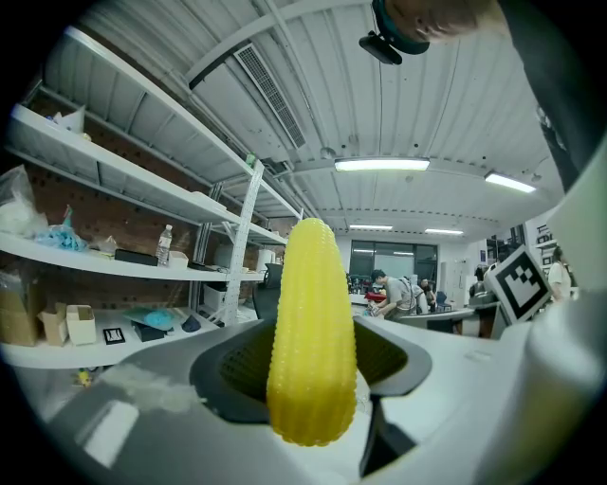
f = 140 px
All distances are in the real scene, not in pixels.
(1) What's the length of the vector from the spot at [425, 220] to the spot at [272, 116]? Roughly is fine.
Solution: ~385 centimeters
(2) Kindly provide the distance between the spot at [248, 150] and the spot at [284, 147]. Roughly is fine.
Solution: ~47 centimeters
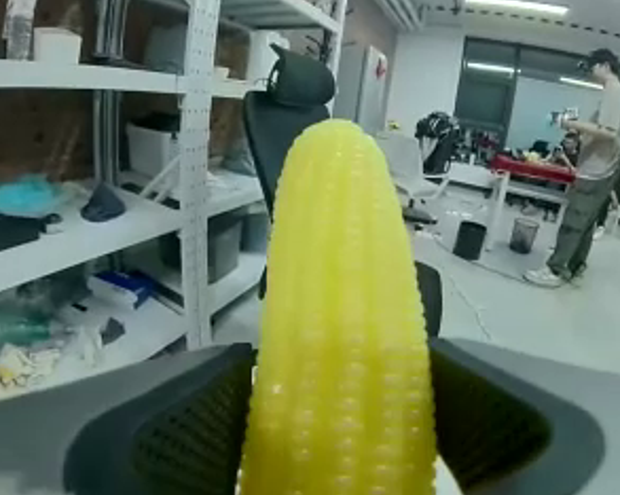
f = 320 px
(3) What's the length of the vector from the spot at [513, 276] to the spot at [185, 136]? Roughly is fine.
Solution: ~227 centimeters
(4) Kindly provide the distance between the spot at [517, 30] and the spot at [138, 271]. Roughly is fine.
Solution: ~539 centimeters
